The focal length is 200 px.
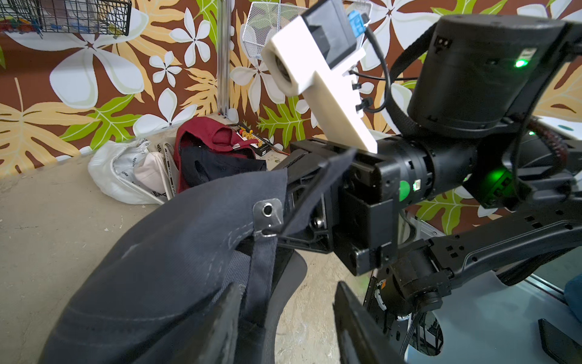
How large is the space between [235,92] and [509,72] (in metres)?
0.828

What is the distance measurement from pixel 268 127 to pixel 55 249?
2.063 ft

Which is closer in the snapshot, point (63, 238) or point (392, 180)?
point (392, 180)

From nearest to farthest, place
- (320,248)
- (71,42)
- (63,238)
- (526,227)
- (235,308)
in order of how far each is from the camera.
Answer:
(235,308), (320,248), (526,227), (63,238), (71,42)

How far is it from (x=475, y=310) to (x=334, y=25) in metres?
0.612

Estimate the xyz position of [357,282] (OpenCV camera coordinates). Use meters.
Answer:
(0.143, 0.203, 0.428)

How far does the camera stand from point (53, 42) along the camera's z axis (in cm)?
40.9

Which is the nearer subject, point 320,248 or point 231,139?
point 320,248

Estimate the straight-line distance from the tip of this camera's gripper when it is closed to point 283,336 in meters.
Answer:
0.303

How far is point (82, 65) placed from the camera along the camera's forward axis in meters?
0.458

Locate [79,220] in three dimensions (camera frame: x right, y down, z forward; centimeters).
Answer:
(-40.0, 7.3, 38.9)

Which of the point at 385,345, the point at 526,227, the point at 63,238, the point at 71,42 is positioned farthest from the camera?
the point at 71,42

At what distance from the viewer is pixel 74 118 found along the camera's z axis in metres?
0.489

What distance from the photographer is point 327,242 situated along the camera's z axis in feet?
0.463

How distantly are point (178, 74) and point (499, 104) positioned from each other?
76.7 centimetres

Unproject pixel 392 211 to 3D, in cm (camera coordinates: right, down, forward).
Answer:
(5.7, 1.7, 11.2)

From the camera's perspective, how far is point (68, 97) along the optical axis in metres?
0.465

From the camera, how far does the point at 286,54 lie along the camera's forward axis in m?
0.107

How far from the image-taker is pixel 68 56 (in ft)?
1.425

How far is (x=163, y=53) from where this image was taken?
0.587 m

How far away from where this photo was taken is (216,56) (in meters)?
0.738

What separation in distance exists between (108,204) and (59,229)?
78 mm

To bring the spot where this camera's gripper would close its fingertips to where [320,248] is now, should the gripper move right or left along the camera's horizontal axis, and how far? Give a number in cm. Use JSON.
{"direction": "right", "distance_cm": 2.2}

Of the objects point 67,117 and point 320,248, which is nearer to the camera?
point 320,248

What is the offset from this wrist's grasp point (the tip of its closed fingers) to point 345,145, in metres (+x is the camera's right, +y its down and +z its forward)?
(0.040, -0.073, 0.049)

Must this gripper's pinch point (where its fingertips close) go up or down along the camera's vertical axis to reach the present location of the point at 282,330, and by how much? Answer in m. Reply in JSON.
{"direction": "down", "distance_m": 0.184}

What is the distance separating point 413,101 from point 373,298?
375 mm
